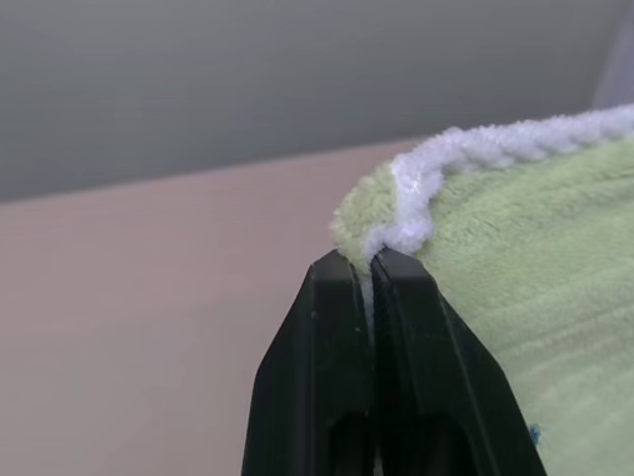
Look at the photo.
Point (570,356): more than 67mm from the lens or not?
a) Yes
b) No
a
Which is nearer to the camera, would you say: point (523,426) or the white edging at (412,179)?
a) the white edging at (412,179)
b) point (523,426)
b
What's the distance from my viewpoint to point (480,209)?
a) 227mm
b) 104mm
b
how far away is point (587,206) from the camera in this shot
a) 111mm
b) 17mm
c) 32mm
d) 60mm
a
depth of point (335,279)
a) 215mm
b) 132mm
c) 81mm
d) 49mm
c
